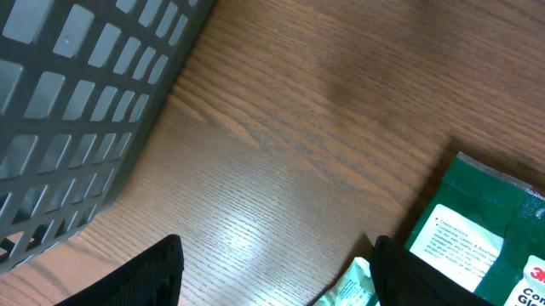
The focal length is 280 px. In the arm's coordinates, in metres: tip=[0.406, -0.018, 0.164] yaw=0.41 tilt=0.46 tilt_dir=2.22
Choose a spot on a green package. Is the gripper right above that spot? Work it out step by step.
Green package: pixel (478, 236)
Going straight down, the gripper lands at: (294, 186)
Error right in the image ≈ 0.141 m
Error up in the image ≈ -0.029 m
Image right, in the arm's axes = (cos(yaw), sin(yaw)) = (cos(0.41), sin(0.41)) = (0.917, 0.399)
Image up, in the arm's axes = (-sin(yaw), cos(yaw)) = (-0.399, 0.917)
Move = error right * image right + error up * image up = 0.141 * (0.917, 0.399) + (-0.029) * (-0.399, 0.917) = (0.141, 0.030) m
Goal = tip + move = (0.406, -0.018) + (0.141, 0.030) = (0.547, 0.012) m
Length of the move = sqrt(0.141^2 + 0.030^2) = 0.144 m
Lined up (within 0.02 m)? 0.144 >= 0.02, so no
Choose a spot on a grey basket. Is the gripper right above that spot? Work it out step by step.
Grey basket: pixel (94, 52)
Going straight down, the gripper lands at: (294, 186)
Error right in the image ≈ -0.109 m
Error up in the image ≈ 0.089 m
Image right, in the arm's axes = (cos(yaw), sin(yaw)) = (cos(0.41), sin(0.41)) = (0.917, 0.399)
Image up, in the arm's axes = (-sin(yaw), cos(yaw)) = (-0.399, 0.917)
Move = error right * image right + error up * image up = -0.109 * (0.917, 0.399) + 0.089 * (-0.399, 0.917) = (-0.135, 0.038) m
Goal = tip + move = (0.406, -0.018) + (-0.135, 0.038) = (0.271, 0.020) m
Length of the move = sqrt((-0.135)^2 + 0.038^2) = 0.140 m
Lined up (within 0.02 m)? 0.140 >= 0.02, so no
